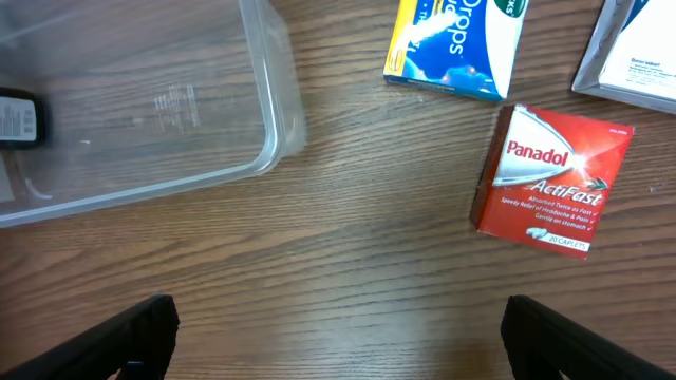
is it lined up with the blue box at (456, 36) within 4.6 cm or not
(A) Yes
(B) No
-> B
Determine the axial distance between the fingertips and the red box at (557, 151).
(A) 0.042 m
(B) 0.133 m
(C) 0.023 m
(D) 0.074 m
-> B
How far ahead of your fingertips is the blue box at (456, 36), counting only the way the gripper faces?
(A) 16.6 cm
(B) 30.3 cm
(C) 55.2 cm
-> A
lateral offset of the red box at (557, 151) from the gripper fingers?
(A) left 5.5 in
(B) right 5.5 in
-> B
